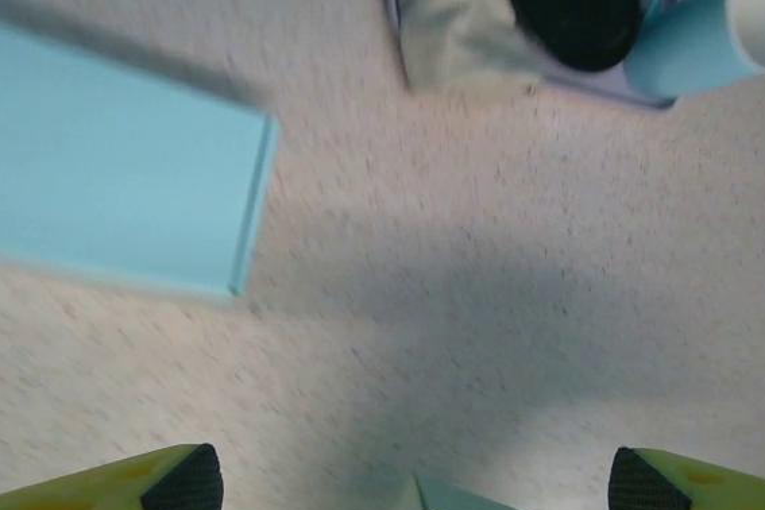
I'm trying to aim at the blue mug near (726, 34) — tell me the sideways and up/down shift. I need it in mm. No need to be exact. Digits only. Positive means right and up.

(229, 60)

Would the gripper have to move left or right to meet the tan cloth near (463, 43)?

right

In the wrist camera's image, what's the vertical gap between the tan cloth near (463, 43) and the gripper's pointing direction, in mm? No need to be exact. Digits only. Use signs: + is up.

54

Teleop check — nudging the hand 500 mm forward, would it still be short of the tan cloth near (463, 43)?

No

